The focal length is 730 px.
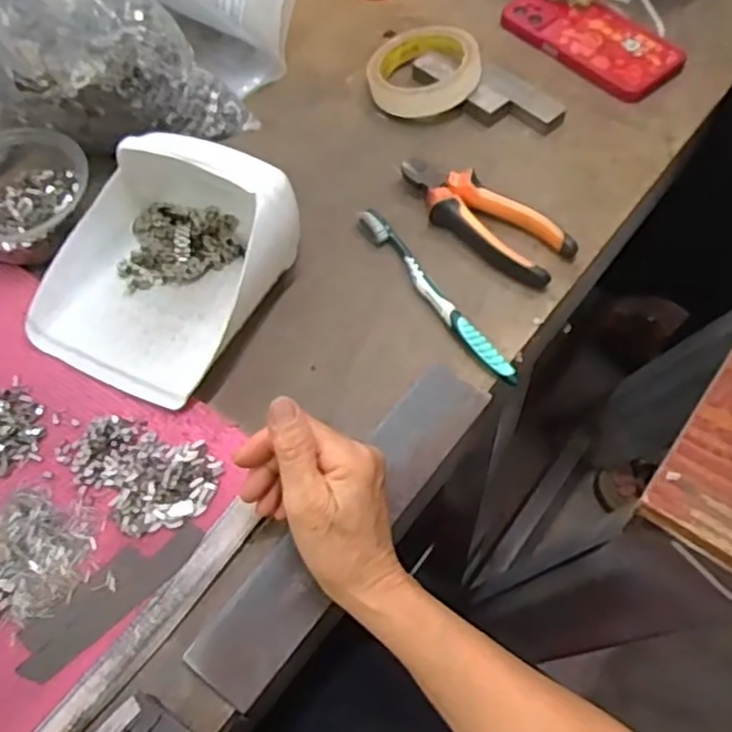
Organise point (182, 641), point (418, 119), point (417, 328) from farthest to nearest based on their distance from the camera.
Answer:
point (418, 119), point (417, 328), point (182, 641)

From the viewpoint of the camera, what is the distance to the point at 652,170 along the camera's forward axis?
58.7 centimetres

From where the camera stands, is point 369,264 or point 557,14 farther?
point 557,14

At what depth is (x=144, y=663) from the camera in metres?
0.419

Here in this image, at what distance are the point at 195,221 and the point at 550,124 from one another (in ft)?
1.003

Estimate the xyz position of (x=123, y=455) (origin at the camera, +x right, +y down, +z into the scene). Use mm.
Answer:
(-158, 58, 474)

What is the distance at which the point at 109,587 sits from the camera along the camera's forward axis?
17.11 inches

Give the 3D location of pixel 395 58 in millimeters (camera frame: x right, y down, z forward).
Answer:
(27, -279, 658)

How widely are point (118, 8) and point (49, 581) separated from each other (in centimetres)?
41.6

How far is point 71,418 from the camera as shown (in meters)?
0.488

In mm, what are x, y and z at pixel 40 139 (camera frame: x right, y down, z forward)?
(-254, -177, 567)

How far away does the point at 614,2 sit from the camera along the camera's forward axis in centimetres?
66.3

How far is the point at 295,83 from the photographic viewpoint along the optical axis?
67.4 cm

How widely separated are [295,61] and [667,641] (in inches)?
34.84

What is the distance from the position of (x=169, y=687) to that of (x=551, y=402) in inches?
34.03

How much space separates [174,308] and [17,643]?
0.240m

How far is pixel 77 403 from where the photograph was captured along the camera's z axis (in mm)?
495

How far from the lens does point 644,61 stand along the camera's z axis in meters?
0.637

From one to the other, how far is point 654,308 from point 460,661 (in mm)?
1065

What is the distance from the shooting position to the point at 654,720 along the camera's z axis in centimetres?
98.2

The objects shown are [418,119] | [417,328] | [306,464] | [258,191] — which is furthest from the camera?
[418,119]

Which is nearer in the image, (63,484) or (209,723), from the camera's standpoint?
(209,723)

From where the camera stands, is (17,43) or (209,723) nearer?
(209,723)
